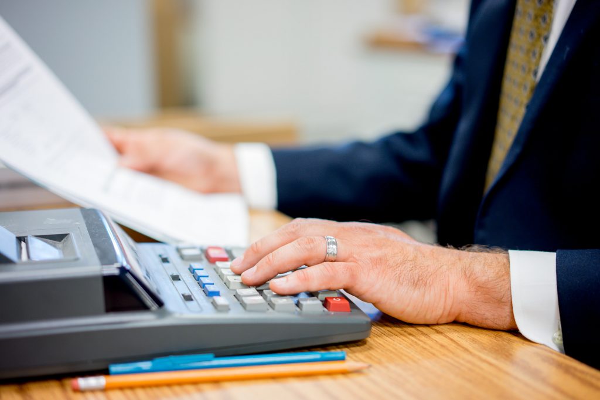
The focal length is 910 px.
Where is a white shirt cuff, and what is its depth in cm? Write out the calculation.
Location: (535, 295)
Endpoints: (527, 251), (545, 345)
Apparent size = sqrt((545 - 527)**2 + (345 - 251)**2) = 96 px
Physical size ~ 6.7 cm
Distance = focal length * physical size / apparent size = 910 * 6.7 / 96 = 63.5 cm
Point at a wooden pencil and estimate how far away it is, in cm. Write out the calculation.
Location: (215, 375)
Endpoints: (71, 385), (368, 366)
Apparent size = sqrt((368 - 71)**2 + (385 - 366)**2) = 298 px
Physical size ~ 17.9 cm
Distance = focal length * physical size / apparent size = 910 * 17.9 / 298 = 54.7 cm
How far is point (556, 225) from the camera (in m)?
0.774
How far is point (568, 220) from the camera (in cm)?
76.6
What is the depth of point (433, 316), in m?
0.637
